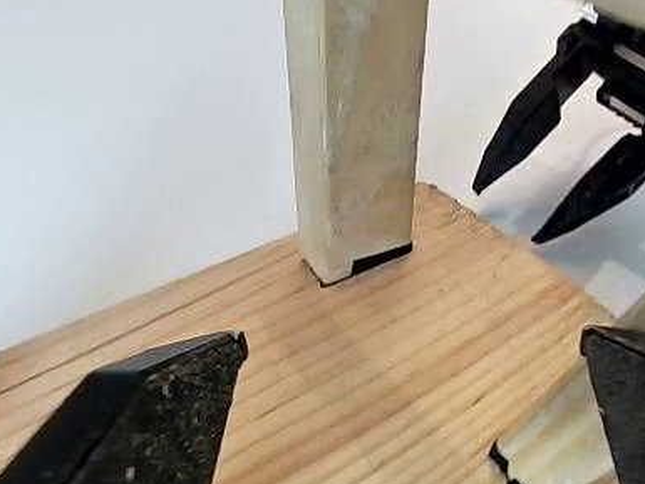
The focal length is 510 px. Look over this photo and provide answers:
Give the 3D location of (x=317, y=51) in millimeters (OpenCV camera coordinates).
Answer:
(-1, -51, 147)

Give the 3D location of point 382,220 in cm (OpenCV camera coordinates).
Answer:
(2.2, -0.8, 18.4)

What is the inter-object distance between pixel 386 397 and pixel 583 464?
0.06 meters

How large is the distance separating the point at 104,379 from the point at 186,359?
0.01 meters

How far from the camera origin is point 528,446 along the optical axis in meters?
0.12

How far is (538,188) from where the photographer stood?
0.27 meters

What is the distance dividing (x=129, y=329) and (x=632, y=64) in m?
0.23

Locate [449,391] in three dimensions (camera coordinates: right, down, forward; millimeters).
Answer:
(40, 47, 152)

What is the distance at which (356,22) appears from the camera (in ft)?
0.47

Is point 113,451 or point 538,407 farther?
point 538,407

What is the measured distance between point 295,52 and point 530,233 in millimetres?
155

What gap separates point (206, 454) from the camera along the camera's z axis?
0.274 feet

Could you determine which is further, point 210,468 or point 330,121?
point 330,121

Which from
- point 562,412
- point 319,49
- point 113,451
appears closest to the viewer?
point 113,451

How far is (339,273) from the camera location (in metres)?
0.19

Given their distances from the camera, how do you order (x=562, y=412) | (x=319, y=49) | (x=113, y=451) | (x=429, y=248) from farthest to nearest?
1. (x=429, y=248)
2. (x=319, y=49)
3. (x=562, y=412)
4. (x=113, y=451)

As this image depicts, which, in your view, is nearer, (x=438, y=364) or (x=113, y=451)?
(x=113, y=451)

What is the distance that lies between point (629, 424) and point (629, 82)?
8.04 inches

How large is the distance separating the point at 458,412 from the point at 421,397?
1.2 cm

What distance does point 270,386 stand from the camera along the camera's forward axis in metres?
0.16

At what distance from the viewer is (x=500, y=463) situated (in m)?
0.13

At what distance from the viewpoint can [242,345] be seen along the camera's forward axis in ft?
0.34

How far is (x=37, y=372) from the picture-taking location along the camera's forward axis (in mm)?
163
